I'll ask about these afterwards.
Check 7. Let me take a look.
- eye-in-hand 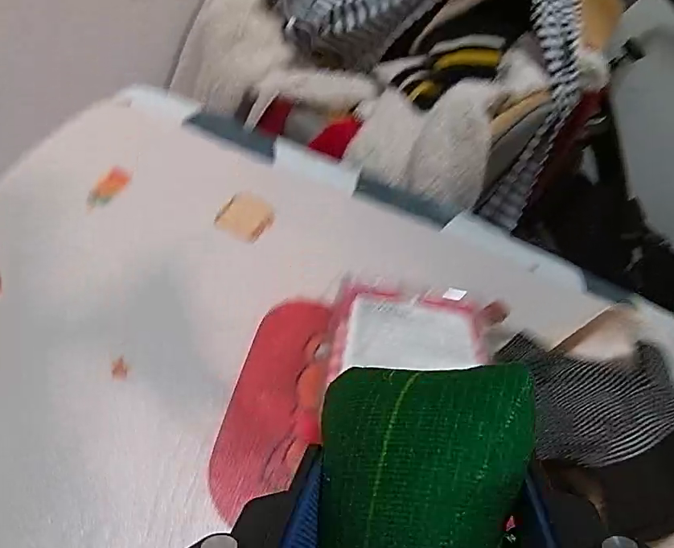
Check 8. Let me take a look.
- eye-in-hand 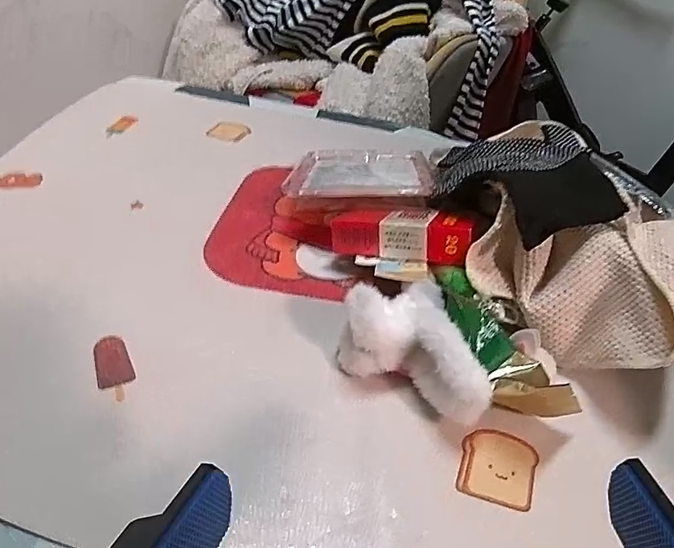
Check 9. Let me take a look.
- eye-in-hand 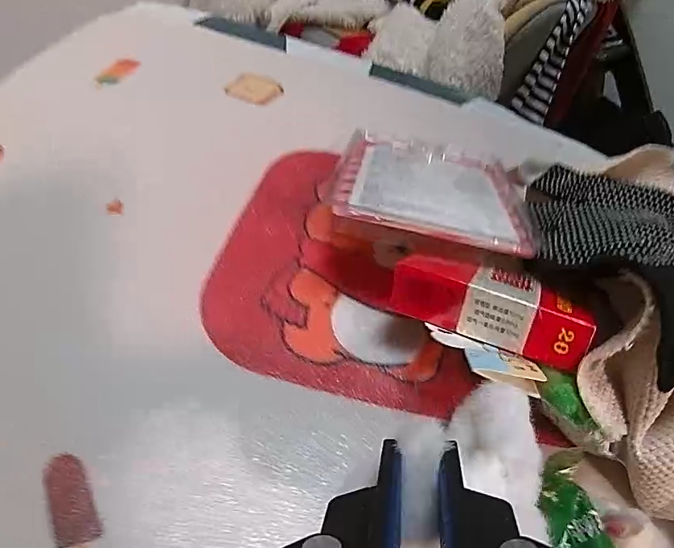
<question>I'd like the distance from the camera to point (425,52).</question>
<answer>58.4 cm</answer>
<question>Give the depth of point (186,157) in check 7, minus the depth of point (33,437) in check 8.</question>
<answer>23.0 cm</answer>
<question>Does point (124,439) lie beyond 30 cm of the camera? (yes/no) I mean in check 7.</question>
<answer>No</answer>
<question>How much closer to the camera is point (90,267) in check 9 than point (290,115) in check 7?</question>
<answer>48.5 cm</answer>
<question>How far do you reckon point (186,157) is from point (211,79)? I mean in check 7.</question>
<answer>39.6 cm</answer>
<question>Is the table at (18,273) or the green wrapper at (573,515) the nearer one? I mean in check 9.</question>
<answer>The green wrapper</answer>
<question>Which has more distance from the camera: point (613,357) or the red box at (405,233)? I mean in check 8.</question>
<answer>The red box at (405,233)</answer>
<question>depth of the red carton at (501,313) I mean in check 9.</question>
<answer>19.9 cm</answer>
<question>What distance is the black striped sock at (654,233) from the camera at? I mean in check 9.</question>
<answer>18.5 cm</answer>
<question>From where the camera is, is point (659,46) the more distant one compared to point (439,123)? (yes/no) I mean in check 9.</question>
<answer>Yes</answer>
